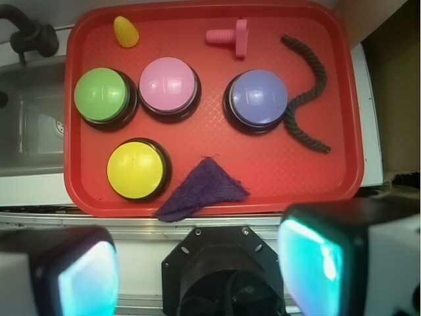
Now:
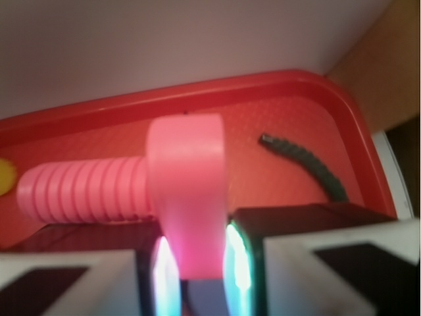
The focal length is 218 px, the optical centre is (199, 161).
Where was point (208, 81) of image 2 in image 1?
[257, 0]
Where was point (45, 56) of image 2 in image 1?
out of view
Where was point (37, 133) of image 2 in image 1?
[154, 17]
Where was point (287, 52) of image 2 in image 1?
out of view
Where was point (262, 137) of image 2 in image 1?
[282, 36]
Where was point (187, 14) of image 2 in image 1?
out of view
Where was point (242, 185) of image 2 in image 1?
[266, 61]
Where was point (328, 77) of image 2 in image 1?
[332, 11]
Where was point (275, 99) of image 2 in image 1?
[295, 17]
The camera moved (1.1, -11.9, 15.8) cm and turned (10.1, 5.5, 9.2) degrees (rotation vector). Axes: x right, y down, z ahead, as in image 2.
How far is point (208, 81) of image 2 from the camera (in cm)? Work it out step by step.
In image 1: (257, 0)
Lens distortion: too large to triangulate
Depth ~ 18.7 cm
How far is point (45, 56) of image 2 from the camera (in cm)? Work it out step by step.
In image 1: out of view, so can't triangulate
Depth ~ 13.1 cm
